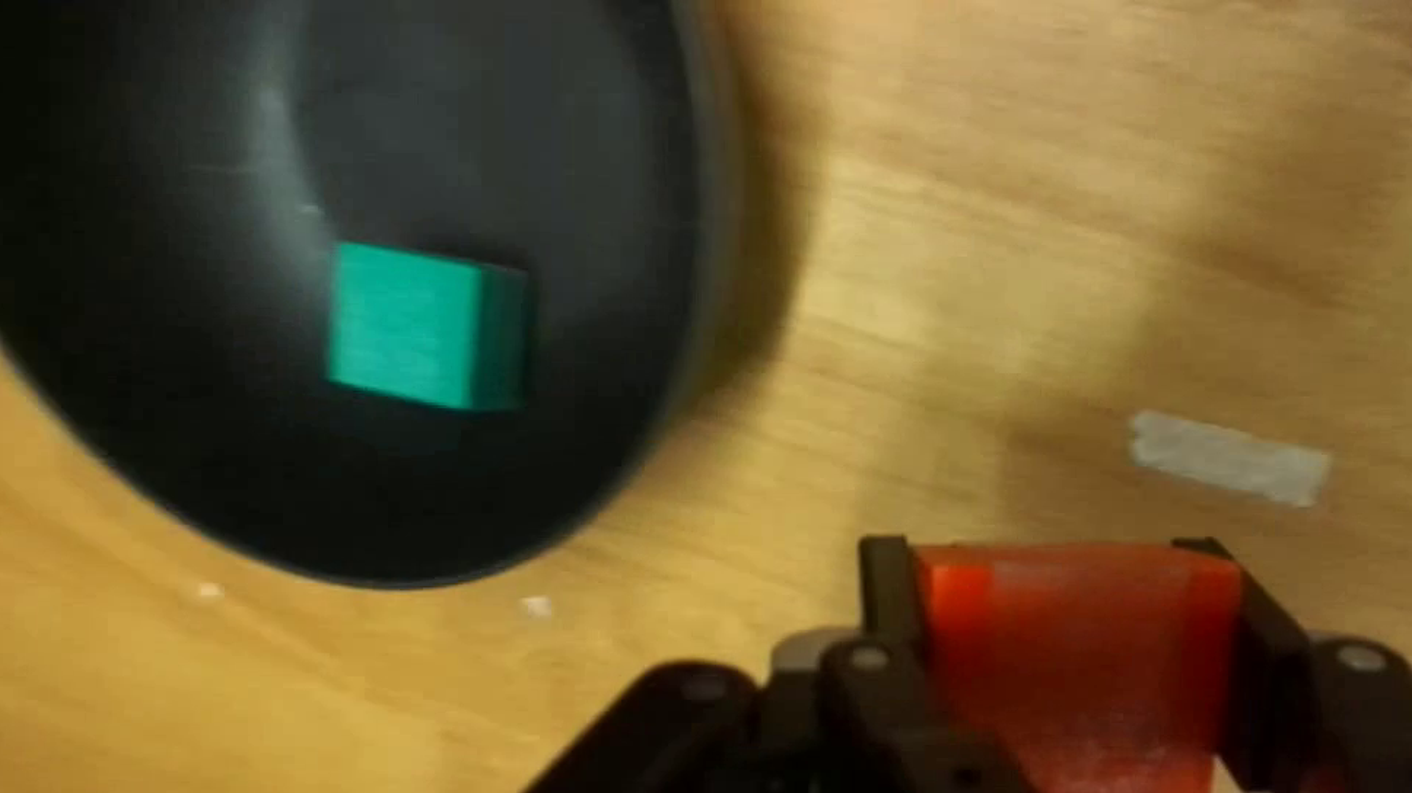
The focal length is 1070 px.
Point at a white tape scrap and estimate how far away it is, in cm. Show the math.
Pixel: (1208, 454)
Edge pixels: (1134, 437), (1324, 482)
Apparent size = sqrt((1324 - 1134)^2 + (482 - 437)^2) = 195 px
Actual size: about 4.1 cm
Distance = focal length * actual size / apparent size = 1070 * 4.1 / 195 = 22.5 cm
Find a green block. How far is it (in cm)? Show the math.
Pixel: (429, 311)
Edge pixels: (417, 399), (440, 258)
Apparent size = sqrt((440 - 417)^2 + (399 - 258)^2) = 143 px
Actual size: about 3.3 cm
Distance = focal length * actual size / apparent size = 1070 * 3.3 / 143 = 24.7 cm
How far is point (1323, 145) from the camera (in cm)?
20.9
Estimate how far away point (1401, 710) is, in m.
0.12
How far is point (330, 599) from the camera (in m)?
0.32
